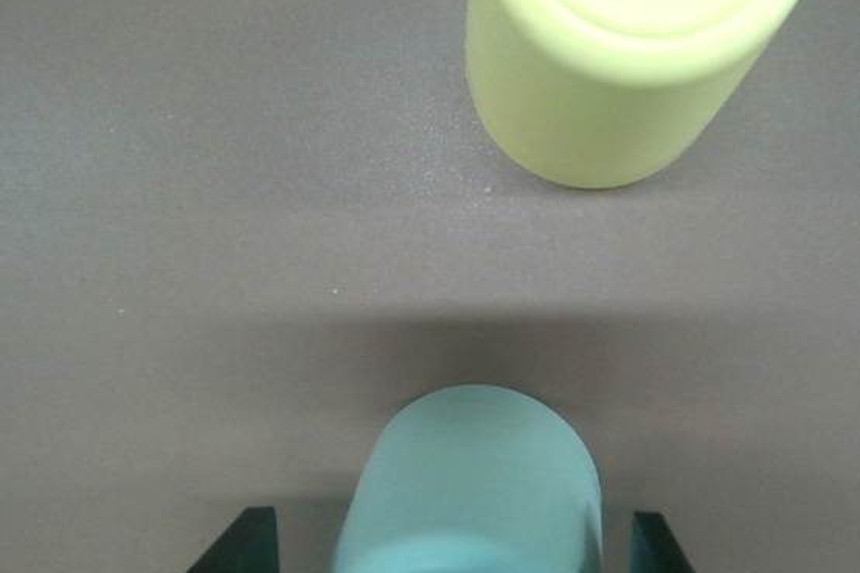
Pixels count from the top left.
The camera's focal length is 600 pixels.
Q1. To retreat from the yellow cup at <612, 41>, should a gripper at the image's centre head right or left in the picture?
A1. Left.

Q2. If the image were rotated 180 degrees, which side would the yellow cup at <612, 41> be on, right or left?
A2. Left.

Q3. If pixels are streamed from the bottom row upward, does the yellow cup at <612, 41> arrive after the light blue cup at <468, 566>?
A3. Yes.

